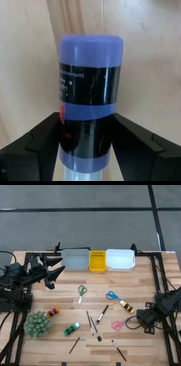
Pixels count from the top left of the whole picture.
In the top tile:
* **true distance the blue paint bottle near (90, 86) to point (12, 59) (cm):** 6
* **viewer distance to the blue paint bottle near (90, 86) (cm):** 8
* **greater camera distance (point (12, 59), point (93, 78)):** point (12, 59)
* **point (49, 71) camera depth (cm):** 11
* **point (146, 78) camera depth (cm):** 11
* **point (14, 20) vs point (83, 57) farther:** point (14, 20)
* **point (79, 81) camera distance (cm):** 8
